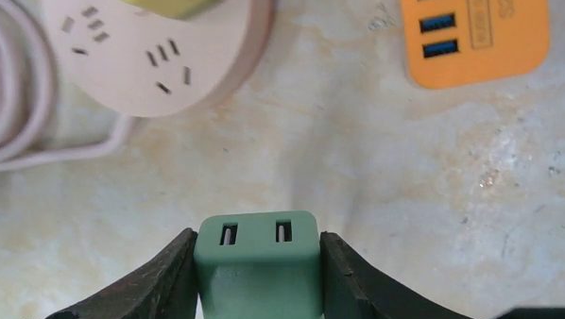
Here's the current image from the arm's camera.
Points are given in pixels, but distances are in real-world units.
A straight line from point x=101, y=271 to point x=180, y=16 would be 173 millimeters long.
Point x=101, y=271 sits 257 millimeters from the camera.
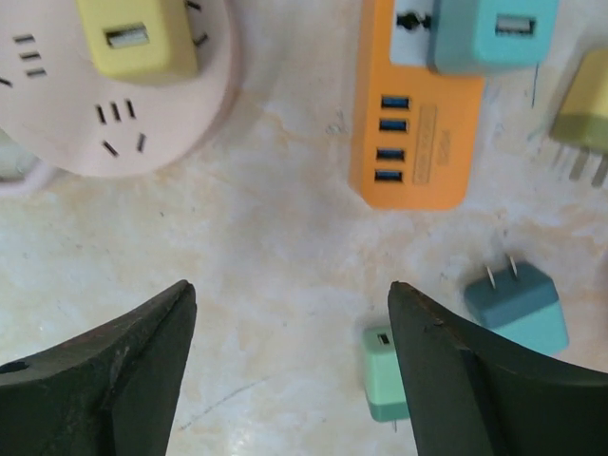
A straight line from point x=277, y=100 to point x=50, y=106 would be 97 millimeters long.
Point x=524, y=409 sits 60 millimeters from the camera.
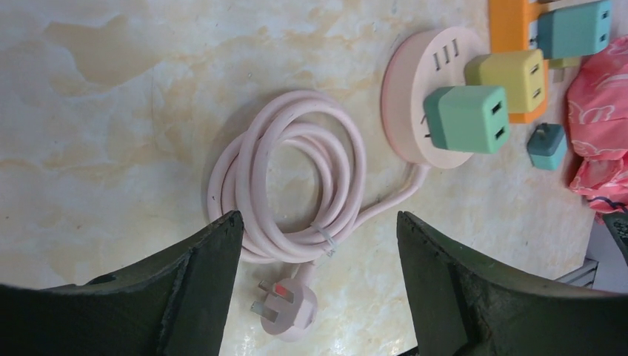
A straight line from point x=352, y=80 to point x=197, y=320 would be 179 millimeters long.
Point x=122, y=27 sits 145 millimeters from the camera.
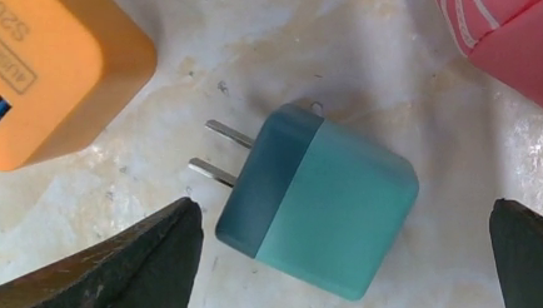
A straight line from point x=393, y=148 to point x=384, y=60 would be 27 millimeters long.
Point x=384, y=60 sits 158 millimeters from the camera.
